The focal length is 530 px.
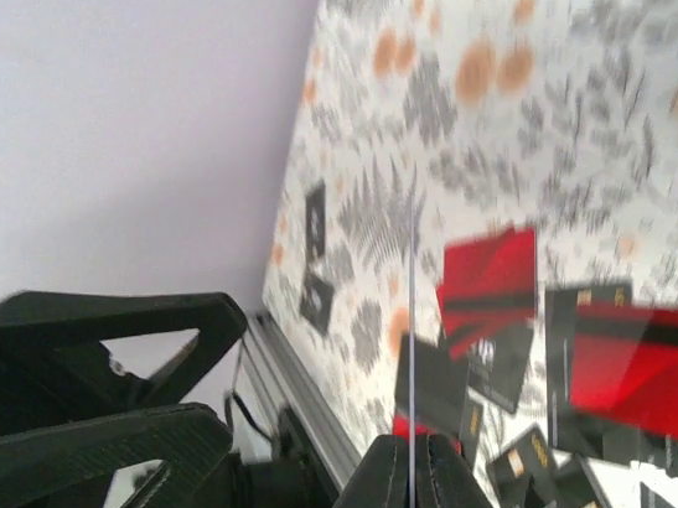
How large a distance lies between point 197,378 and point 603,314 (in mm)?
182

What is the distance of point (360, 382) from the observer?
0.460m

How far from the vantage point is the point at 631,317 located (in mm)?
226

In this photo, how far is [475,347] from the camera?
32.5 cm

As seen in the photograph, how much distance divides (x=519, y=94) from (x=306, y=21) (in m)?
0.439

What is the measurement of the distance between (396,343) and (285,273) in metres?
0.275

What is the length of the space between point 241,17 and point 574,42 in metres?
0.475

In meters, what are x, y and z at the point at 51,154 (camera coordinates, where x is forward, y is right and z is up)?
(0.632, -0.312, 0.109)

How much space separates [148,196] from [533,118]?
0.514 meters

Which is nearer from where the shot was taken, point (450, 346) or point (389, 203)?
point (450, 346)

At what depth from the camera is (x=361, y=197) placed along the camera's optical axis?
19.47 inches

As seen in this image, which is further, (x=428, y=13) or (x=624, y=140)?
(x=428, y=13)

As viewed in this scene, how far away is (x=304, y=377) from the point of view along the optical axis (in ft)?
1.905

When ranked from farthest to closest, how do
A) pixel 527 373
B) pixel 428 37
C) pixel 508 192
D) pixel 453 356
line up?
pixel 428 37
pixel 453 356
pixel 508 192
pixel 527 373

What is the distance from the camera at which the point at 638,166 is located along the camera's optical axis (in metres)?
0.231

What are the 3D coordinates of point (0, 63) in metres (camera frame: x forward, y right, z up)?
(0.590, -0.338, 0.191)

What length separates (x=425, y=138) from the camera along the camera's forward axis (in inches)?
15.85

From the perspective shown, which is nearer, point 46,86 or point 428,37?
point 428,37

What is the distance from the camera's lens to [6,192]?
2.064 feet

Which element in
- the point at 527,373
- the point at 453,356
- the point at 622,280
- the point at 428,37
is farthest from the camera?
the point at 428,37

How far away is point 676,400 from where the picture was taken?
7.95 inches

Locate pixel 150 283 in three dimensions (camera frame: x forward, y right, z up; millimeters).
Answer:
(718, -238, -38)

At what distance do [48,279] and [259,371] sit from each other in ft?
0.884
